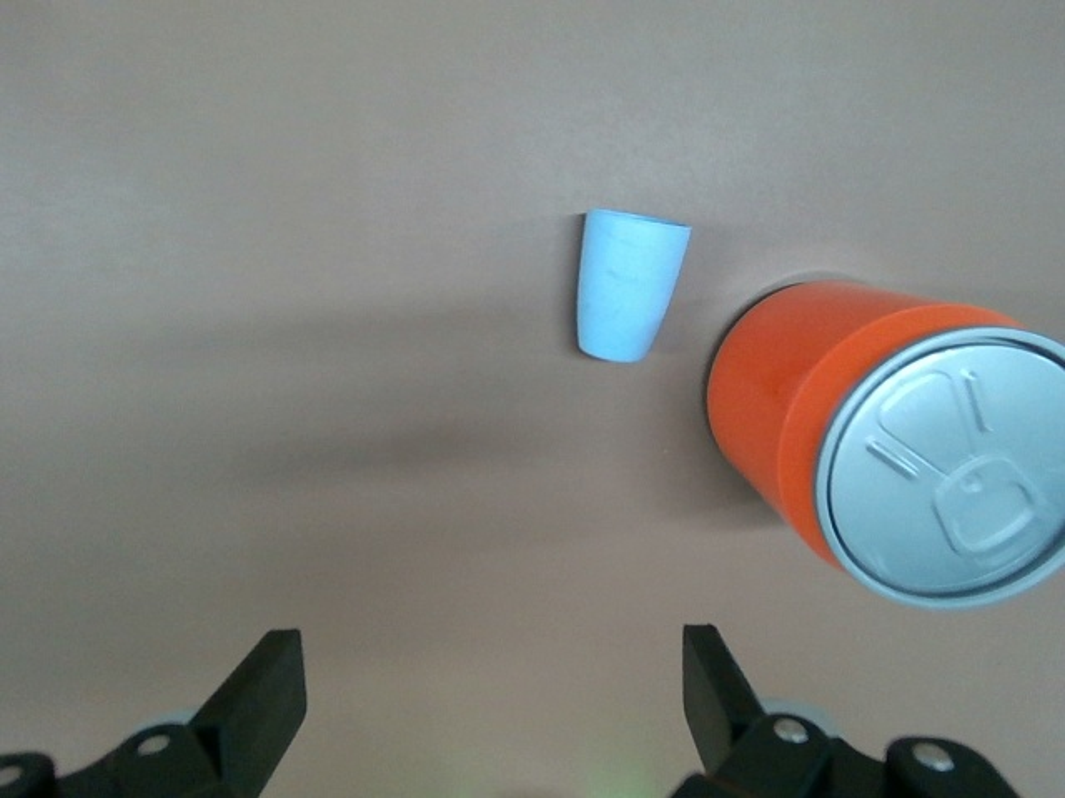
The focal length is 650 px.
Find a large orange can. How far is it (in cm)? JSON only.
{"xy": [896, 419], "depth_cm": 34.2}
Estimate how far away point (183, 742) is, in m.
0.105
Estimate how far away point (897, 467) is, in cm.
34.9
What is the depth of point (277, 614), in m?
0.600
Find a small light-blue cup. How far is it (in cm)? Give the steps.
Location: (629, 253)
Edge pixels: (613, 359), (639, 217)
Size in the image = sqrt((639 - 613)**2 + (359 - 217)**2) = 144 px
Physical size ~ 10.6 cm
Depth = focal length * physical size / size in the image = 650 * 10.6 / 144 = 47.8 cm
